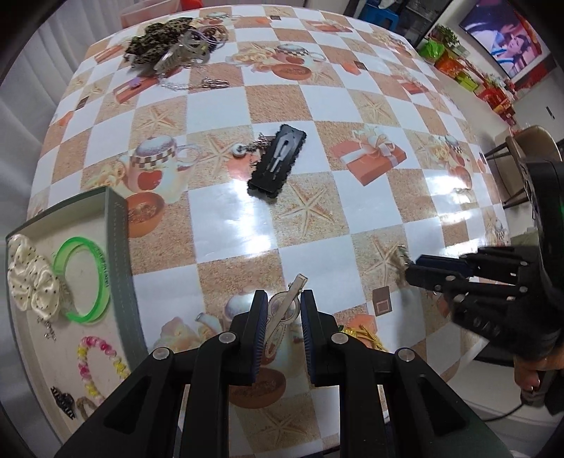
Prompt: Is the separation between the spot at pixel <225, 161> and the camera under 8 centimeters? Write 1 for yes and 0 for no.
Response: 0

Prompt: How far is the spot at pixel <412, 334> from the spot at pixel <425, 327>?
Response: around 20 millimeters

